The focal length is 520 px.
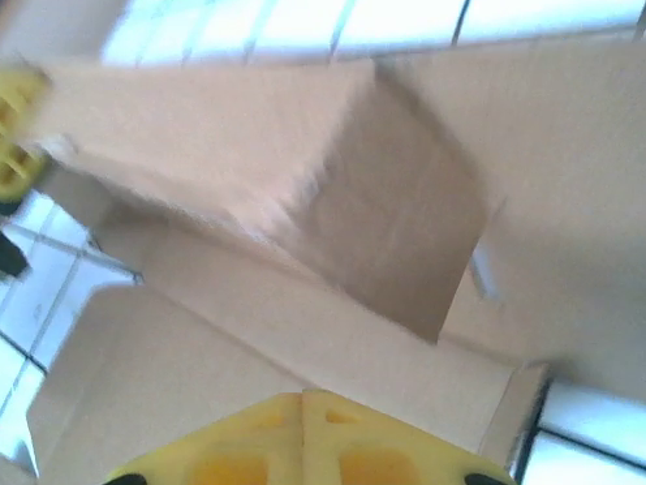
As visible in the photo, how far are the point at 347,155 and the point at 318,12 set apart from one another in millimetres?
342

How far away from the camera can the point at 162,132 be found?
0.510ft

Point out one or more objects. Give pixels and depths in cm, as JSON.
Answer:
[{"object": "low wall", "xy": [383, 213], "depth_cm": 12.2}]

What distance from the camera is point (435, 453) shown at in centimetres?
6.9

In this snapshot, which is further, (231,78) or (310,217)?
(231,78)

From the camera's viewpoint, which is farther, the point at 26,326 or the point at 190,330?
the point at 26,326

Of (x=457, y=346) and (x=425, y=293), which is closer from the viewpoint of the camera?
(x=425, y=293)

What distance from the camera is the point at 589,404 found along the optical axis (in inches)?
7.99

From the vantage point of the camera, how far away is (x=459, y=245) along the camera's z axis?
14.2 cm

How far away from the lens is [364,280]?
0.12m

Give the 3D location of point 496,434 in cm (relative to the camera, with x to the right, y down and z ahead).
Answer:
(7.1, 7.9, 21.6)

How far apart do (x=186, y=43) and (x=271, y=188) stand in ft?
1.54

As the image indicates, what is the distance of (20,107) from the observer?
0.23 m

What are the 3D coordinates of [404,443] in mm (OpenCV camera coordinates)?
(11, 28, 72)

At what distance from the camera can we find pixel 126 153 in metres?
0.16

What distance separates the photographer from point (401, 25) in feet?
1.15

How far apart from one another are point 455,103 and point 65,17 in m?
0.71

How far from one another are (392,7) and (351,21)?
35mm
